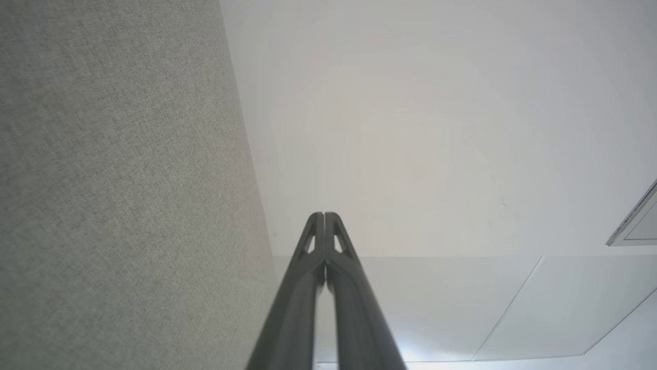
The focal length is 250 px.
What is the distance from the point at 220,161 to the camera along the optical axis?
0.918ft

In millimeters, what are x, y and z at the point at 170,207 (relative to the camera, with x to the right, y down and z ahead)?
(-124, 24, 195)

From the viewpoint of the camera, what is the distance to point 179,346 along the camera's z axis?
0.665 ft

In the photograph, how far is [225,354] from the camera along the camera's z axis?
10.79 inches

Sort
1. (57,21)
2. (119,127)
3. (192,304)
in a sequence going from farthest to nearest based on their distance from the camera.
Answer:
(192,304) → (119,127) → (57,21)

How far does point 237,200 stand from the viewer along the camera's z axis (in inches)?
12.73

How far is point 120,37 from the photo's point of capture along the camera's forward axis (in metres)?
0.153

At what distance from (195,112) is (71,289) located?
0.540 feet

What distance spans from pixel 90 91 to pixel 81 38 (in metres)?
0.028

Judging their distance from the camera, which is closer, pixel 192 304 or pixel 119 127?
pixel 119 127

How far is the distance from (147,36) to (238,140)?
16.6cm

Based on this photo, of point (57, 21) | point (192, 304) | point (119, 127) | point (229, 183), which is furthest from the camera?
point (229, 183)

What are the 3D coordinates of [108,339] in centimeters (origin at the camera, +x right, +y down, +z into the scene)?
(-13.2, 9.7, 14.2)

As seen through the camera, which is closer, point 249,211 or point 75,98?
point 75,98

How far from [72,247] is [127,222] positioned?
0.113 ft

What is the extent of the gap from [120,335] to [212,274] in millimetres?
106

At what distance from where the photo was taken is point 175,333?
19.9 centimetres

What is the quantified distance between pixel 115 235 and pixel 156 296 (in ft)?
0.199

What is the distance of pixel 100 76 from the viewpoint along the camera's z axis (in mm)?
140

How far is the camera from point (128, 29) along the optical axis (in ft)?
0.523

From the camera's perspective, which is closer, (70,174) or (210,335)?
(70,174)

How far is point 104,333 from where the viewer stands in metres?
0.140

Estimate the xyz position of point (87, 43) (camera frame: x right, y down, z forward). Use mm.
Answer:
(-134, -75, 131)
